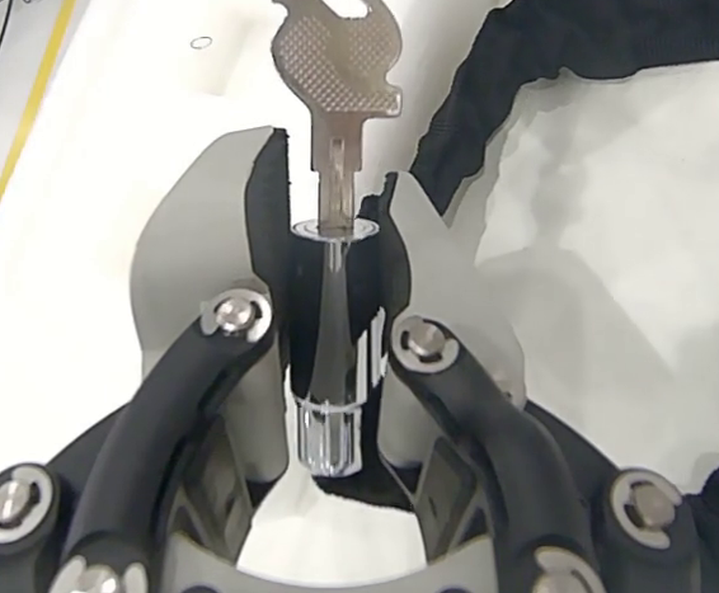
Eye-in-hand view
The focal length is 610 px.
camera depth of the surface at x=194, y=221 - 3.9 inches.
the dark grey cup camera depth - Dark grey cup not visible.
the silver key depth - 4.4 inches.
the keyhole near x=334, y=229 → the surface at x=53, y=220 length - 8.7 inches.
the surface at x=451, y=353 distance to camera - 3.6 inches.
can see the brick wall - N.
